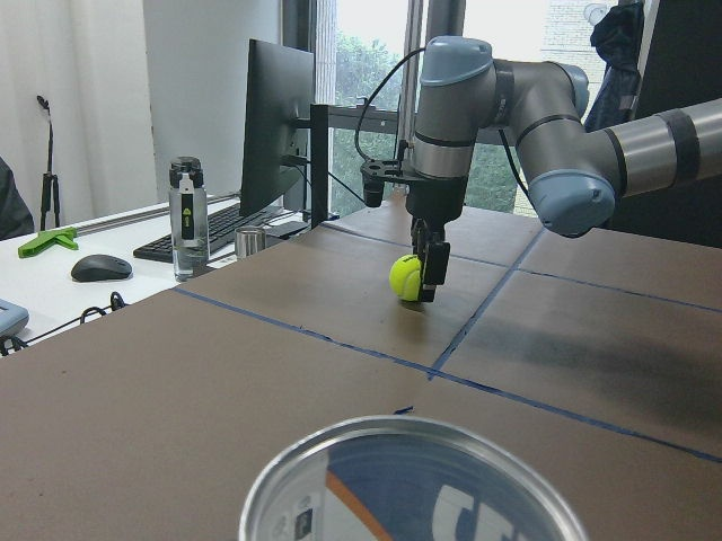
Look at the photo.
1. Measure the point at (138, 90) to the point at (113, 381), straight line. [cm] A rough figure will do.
199
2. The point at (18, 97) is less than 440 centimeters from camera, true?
yes
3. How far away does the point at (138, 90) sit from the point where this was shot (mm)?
2184
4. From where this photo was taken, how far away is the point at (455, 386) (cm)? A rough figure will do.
55
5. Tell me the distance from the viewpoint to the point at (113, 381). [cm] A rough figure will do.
53
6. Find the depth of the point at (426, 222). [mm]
652
